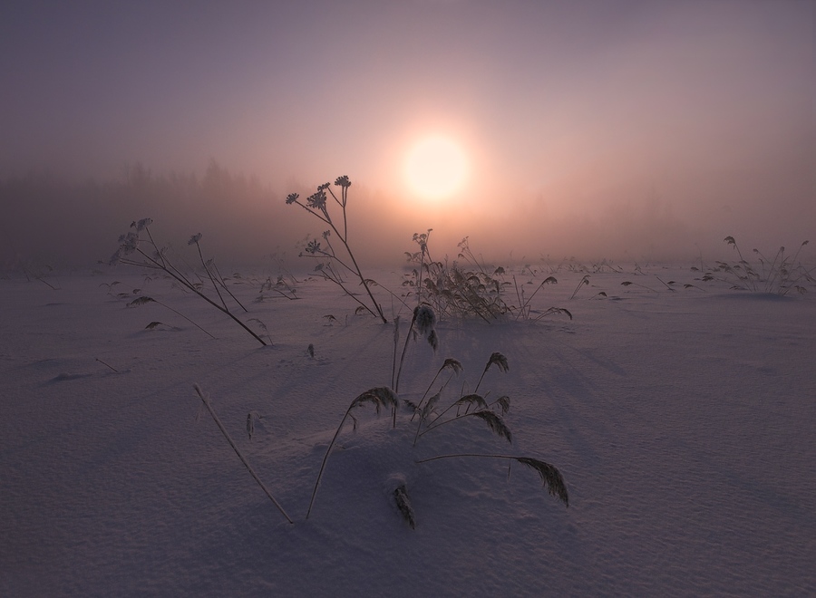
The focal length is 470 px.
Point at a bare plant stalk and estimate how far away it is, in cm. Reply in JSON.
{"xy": [237, 449], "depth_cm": 101.4}
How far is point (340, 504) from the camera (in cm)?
112.5
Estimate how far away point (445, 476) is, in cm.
120.6
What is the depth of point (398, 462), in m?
1.224
